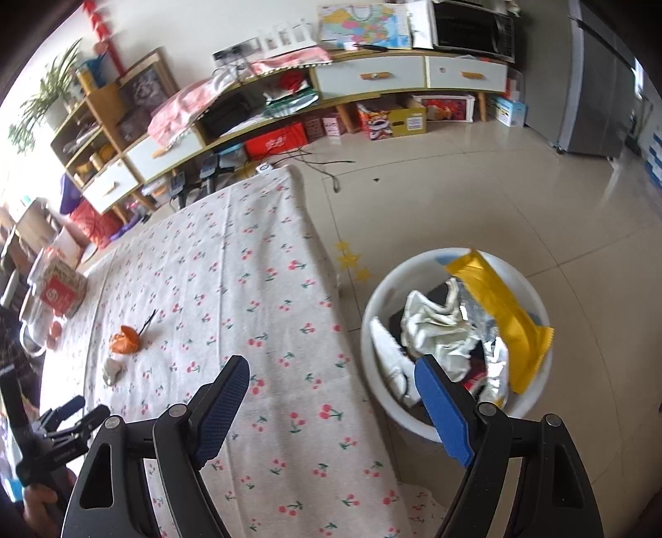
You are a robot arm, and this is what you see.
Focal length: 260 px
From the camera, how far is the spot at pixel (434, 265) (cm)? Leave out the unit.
25.2
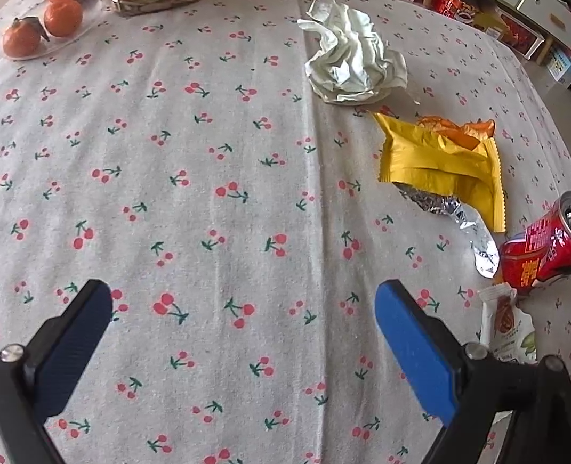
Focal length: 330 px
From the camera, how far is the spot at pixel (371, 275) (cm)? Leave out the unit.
19.4
